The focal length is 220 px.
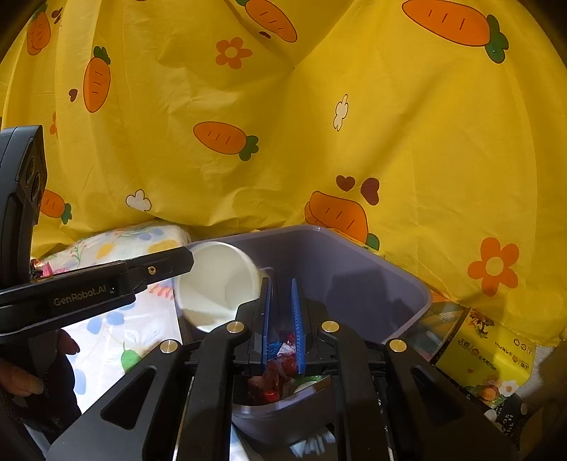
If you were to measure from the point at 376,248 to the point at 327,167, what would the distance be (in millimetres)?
184

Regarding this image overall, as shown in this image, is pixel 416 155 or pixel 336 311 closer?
pixel 416 155

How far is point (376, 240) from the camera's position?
39.2 cm

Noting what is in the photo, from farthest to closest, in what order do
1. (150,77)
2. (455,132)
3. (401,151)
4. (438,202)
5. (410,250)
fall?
(150,77) → (410,250) → (401,151) → (438,202) → (455,132)

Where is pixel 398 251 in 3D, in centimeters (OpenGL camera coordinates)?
(20.6, -3.4, -34.9)

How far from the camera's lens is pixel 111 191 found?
0.376 m

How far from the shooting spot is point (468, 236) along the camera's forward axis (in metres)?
0.217

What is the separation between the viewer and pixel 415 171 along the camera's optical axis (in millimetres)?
276

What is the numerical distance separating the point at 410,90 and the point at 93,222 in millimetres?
737

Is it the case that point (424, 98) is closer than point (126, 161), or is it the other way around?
point (424, 98)

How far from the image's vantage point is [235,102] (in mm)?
455

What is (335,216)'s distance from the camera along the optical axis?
17.80 inches

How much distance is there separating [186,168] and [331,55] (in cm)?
42.4

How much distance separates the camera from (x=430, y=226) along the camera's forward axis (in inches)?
10.93

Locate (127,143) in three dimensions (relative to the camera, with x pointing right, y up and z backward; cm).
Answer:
(-34.6, 20.0, -37.1)

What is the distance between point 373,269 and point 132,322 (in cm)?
33.9

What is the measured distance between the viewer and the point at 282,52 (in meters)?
0.387

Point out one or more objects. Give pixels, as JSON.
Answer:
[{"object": "yellow printed package", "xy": [486, 351]}]
